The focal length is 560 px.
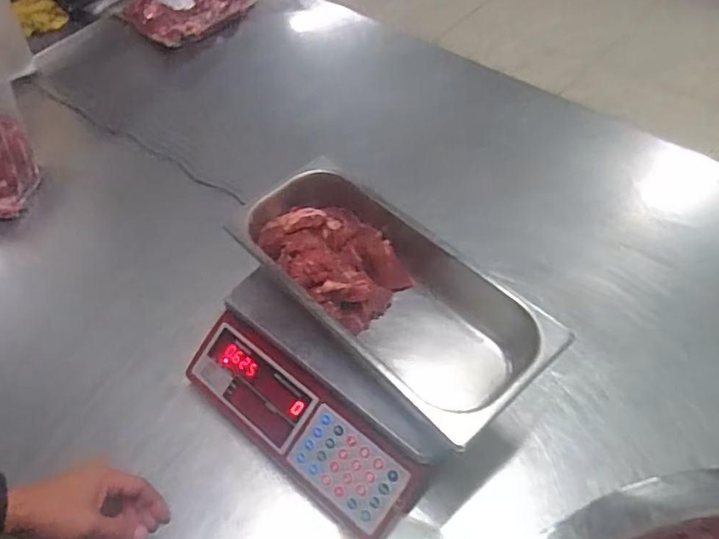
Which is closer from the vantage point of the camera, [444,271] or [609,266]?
[444,271]

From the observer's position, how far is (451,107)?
1052mm

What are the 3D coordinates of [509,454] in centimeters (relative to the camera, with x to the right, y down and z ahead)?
(16.7, 21.0, 68.3)

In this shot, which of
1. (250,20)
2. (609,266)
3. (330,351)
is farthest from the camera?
(250,20)

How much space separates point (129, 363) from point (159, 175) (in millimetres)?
353

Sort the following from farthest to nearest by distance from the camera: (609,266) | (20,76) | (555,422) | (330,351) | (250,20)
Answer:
(250,20) > (20,76) > (609,266) > (555,422) > (330,351)

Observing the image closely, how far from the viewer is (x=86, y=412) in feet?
2.375

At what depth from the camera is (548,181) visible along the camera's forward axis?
965 millimetres

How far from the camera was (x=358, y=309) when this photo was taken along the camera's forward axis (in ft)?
2.108

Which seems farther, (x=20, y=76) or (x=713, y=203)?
(x=20, y=76)

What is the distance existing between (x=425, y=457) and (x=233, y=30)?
36.58 inches

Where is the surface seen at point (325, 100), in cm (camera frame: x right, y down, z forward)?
(-6.9, -32.7, 107.6)

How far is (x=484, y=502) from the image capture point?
658 millimetres

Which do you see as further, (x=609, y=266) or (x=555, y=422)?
(x=609, y=266)

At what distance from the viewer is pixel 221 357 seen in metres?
0.682

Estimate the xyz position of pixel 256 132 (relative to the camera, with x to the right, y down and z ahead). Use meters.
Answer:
(-0.200, -0.265, 1.055)

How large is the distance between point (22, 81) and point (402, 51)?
30.03 inches

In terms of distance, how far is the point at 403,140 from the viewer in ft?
3.390

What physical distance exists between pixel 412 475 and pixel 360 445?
0.061m

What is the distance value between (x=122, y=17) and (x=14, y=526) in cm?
102.7

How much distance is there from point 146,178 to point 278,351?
1.594 ft

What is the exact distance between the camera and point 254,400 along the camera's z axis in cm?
66.2

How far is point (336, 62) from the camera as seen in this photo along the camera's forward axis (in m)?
1.097
